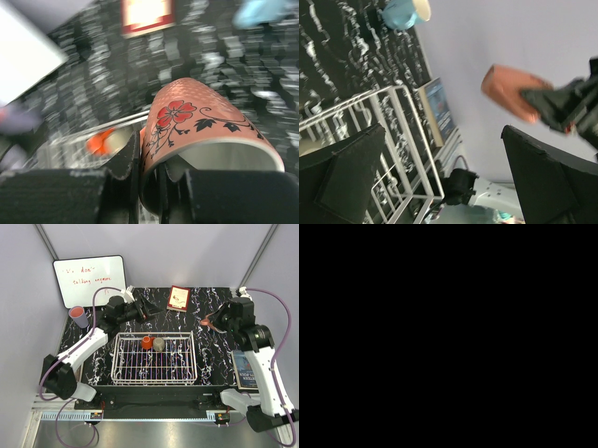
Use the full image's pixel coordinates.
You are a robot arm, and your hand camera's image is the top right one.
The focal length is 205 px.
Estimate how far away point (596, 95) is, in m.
0.306
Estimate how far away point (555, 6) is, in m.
0.586
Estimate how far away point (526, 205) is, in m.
0.105
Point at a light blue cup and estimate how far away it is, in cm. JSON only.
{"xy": [404, 8], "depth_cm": 49.7}
